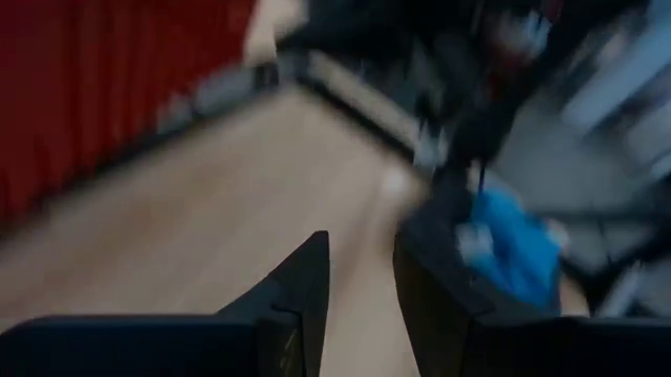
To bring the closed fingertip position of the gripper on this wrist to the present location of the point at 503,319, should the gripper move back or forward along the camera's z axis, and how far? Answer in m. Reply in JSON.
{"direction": "back", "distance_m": 0.053}

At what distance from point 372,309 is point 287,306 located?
1.211ft

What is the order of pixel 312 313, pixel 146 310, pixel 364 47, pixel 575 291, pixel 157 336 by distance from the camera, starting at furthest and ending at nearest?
pixel 575 291 → pixel 146 310 → pixel 364 47 → pixel 312 313 → pixel 157 336

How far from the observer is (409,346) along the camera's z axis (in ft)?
1.304

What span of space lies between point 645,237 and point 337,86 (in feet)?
2.142

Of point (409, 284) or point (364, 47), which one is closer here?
point (409, 284)

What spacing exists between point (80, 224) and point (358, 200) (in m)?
0.350

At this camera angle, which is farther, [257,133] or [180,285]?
[257,133]

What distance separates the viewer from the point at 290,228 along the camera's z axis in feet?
1.415

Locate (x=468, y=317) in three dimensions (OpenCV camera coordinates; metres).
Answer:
(0.023, 0.023, 0.060)

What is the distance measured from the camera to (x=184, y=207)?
378 mm

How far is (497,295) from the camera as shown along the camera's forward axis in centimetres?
6.6

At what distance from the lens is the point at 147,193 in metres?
0.368

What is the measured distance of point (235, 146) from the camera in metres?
0.484

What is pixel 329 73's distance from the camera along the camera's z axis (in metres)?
0.752

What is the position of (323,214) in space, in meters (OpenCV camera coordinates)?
(-0.021, 0.032, 0.476)

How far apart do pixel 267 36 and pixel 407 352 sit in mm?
647

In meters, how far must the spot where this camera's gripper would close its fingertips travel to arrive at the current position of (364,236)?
0.381

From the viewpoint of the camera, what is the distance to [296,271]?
3.05 inches

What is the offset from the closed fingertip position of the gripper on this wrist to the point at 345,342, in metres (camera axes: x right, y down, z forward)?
(-0.003, 0.143, 0.252)

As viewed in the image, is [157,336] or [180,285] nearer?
[157,336]

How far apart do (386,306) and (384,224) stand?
0.454 feet

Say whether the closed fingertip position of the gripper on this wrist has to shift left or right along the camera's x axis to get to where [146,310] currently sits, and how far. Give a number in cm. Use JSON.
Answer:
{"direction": "left", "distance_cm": 17.7}

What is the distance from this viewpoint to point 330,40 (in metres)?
0.223

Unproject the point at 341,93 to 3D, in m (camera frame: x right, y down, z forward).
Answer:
(0.006, -0.208, 0.721)

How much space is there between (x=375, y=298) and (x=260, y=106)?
367 mm

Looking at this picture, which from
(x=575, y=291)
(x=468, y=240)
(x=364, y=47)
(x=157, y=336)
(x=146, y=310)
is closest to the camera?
(x=157, y=336)
